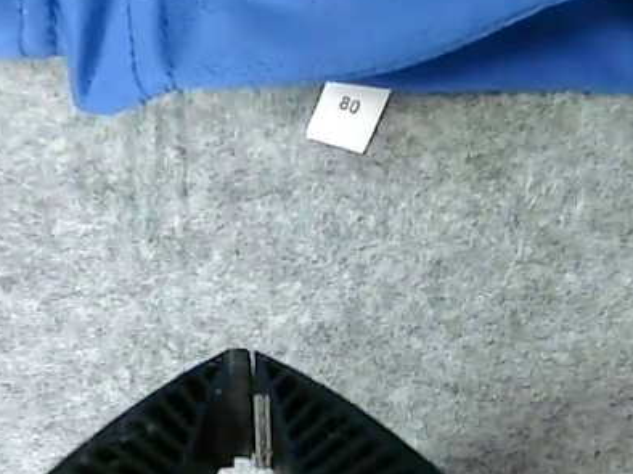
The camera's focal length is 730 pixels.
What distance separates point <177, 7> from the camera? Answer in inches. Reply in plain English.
The depth of point <177, 7> is 5.3 in.
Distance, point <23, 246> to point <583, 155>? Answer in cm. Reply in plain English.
Taking depth into account, point <23, 246> and point <583, 155> are 13.1 cm apart.
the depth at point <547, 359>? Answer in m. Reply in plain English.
The distance between the lens and point <547, 359> is 0.198 m.
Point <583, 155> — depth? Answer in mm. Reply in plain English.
Point <583, 155> sits 171 mm from the camera.
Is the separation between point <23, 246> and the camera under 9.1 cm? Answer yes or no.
No.
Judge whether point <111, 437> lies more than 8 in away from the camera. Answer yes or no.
No.
